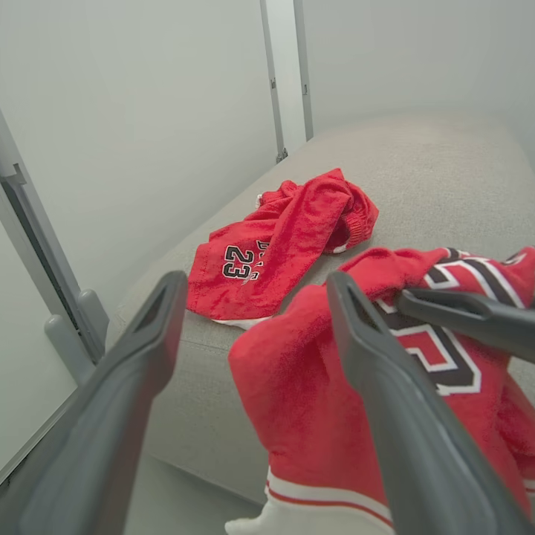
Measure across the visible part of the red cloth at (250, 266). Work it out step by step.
Real span ≈ 22.9 cm
Edges: (195, 311), (352, 185)
Apparent span = sqrt((352 - 195)^2 + (311 - 185)^2) = 201 px
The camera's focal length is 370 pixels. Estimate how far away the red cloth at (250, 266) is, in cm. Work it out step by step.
Depth = focal length * real span / apparent span = 370 * 22.9 / 201 = 42.2 cm
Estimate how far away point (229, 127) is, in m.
1.151
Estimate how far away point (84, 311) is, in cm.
71.1
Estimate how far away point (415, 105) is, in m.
1.216
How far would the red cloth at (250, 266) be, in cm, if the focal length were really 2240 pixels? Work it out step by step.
Depth = focal length * real span / apparent span = 2240 * 22.9 / 201 = 255.2 cm
